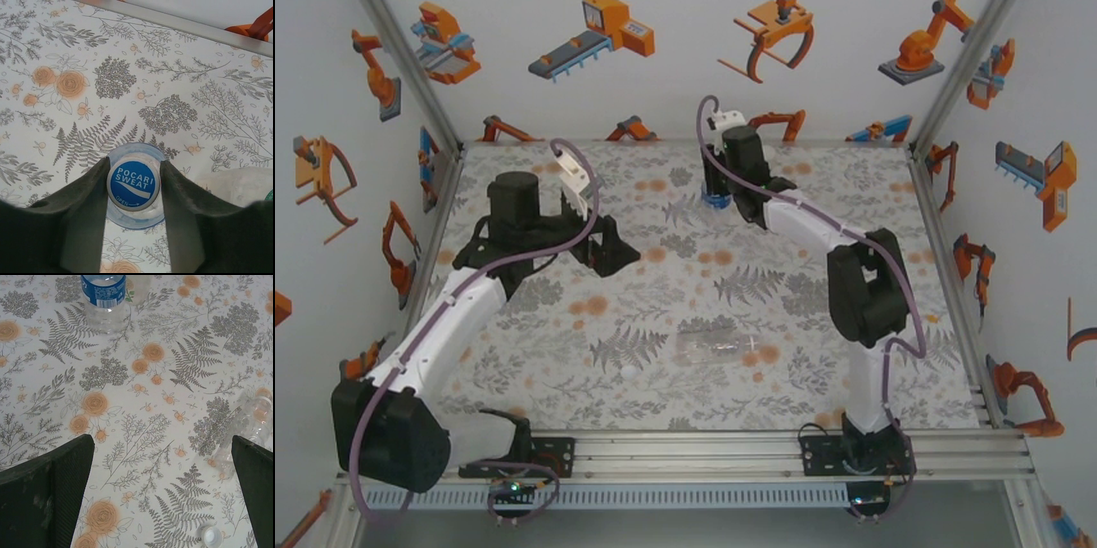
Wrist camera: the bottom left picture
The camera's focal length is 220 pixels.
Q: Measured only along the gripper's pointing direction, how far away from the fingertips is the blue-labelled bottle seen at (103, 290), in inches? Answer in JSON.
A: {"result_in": 9.9}
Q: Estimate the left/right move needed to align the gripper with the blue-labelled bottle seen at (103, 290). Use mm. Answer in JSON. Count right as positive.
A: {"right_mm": -85}
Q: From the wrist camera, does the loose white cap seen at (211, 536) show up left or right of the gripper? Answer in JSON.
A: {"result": "right"}
